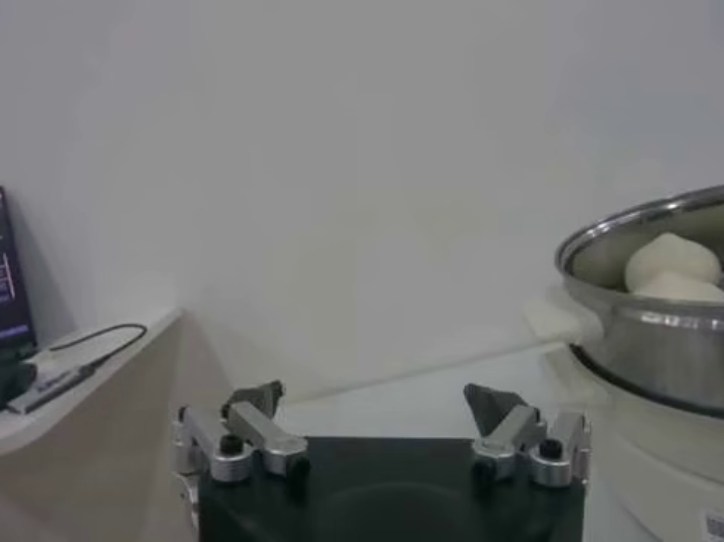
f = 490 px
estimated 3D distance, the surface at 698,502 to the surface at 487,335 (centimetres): 39.9
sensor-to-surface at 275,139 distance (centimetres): 68.1
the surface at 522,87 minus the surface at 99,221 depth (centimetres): -10.1
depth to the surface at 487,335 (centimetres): 72.4
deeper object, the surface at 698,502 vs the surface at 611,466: surface at 611,466
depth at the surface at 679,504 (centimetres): 34.6
